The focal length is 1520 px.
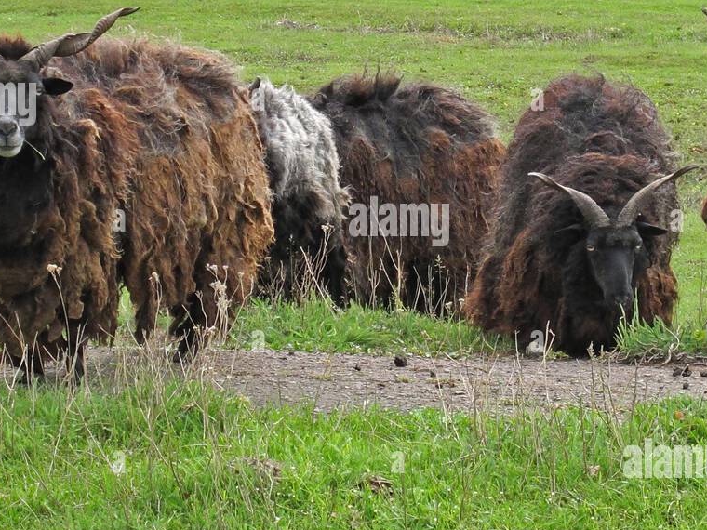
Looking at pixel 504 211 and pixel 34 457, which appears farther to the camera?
pixel 504 211

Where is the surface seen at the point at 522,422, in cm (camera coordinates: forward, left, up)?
(808, -90, -84)

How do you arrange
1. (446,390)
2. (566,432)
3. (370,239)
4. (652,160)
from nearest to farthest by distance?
1. (566,432)
2. (446,390)
3. (652,160)
4. (370,239)

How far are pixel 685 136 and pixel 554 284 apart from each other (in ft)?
51.0

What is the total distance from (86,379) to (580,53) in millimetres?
27805

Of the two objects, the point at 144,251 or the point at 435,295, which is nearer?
the point at 144,251

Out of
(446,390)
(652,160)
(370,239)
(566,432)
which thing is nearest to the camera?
(566,432)

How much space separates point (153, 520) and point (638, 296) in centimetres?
623

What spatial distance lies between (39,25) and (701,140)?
58.8ft

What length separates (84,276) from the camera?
9484 mm

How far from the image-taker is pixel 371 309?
13.3 m

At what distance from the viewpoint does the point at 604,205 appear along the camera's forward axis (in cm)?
1242

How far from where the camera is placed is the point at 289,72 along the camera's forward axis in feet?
106

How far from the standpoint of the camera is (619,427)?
8.02m

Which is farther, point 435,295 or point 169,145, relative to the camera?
point 435,295

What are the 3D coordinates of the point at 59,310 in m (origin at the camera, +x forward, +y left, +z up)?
(9.57, 1.84, -0.28)

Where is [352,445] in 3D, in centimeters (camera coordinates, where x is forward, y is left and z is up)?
(814, 1, -97)

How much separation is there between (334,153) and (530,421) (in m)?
7.67

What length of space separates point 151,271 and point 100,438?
196 cm

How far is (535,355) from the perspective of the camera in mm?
11534

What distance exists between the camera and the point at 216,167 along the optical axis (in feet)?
35.5

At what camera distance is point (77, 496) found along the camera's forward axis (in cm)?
768

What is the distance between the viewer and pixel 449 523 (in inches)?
289
